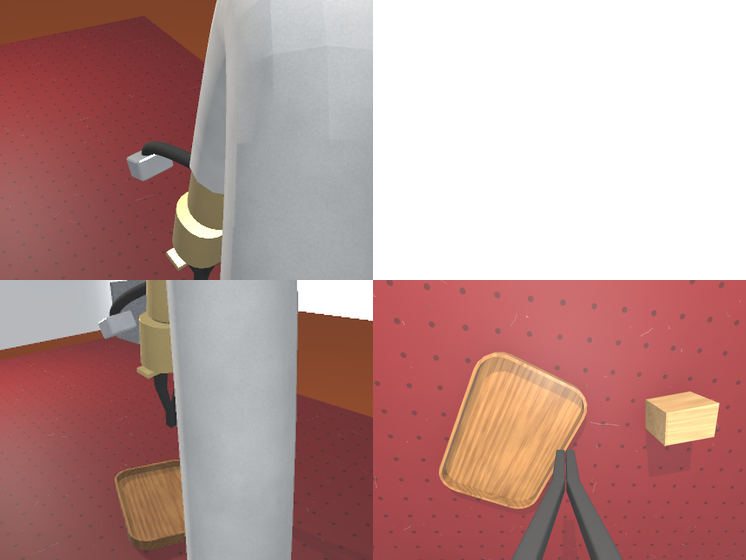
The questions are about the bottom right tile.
am i right that the block near <681, 418> is further from camera than the tray near <510, 431>
1. No
2. Yes
1
Which of the spot at pixel <590, 357> and the spot at pixel <628, 489> is the camera farther from?
1. the spot at pixel <590, 357>
2. the spot at pixel <628, 489>
2
For this photo, is the spot at pixel <414, 409> or the spot at pixel <463, 313> closer to the camera?
1. the spot at pixel <463, 313>
2. the spot at pixel <414, 409>
1
What is the distance between the tray near <510, 431> and the spot at pixel <414, 409>, measured point to point?
1. 10 cm
2. 6 cm
1
